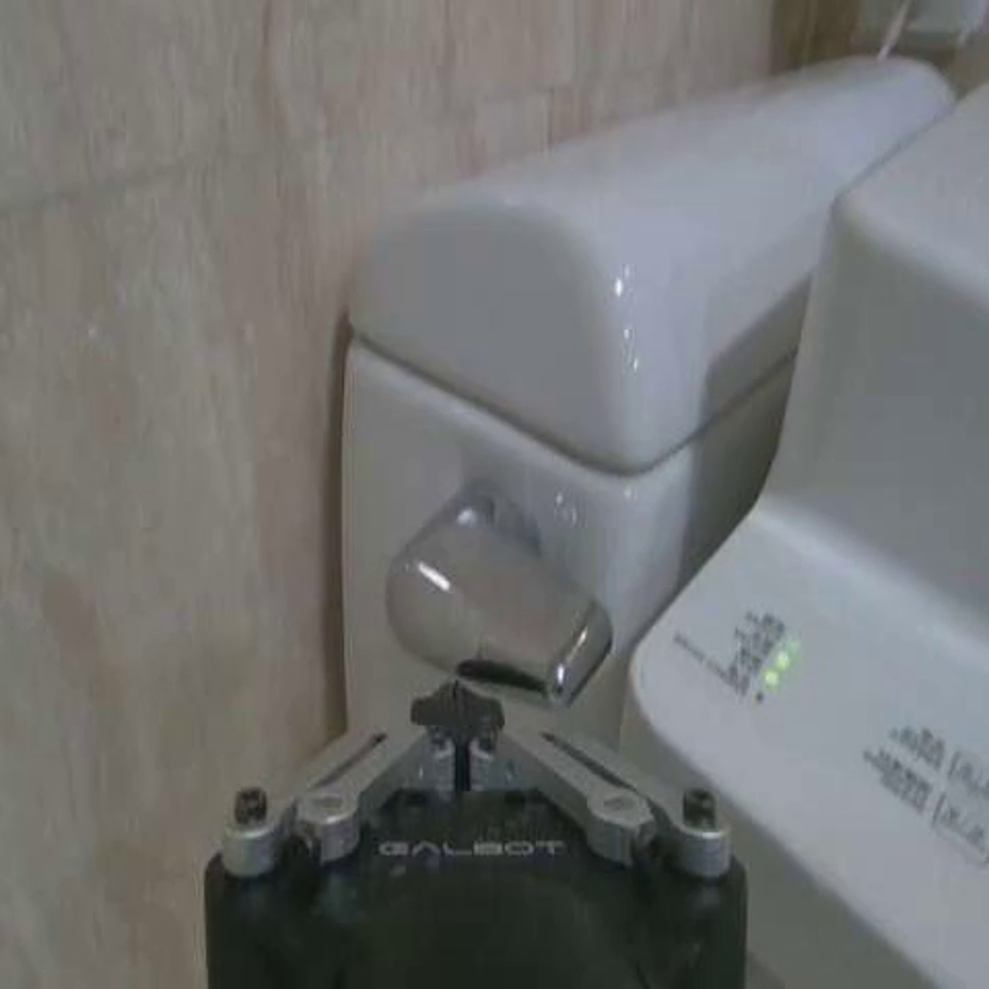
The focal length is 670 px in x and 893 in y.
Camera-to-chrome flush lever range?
Around 21.5 cm
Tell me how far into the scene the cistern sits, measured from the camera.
Around 20.9 cm
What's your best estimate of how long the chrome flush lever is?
Around 7.3 cm
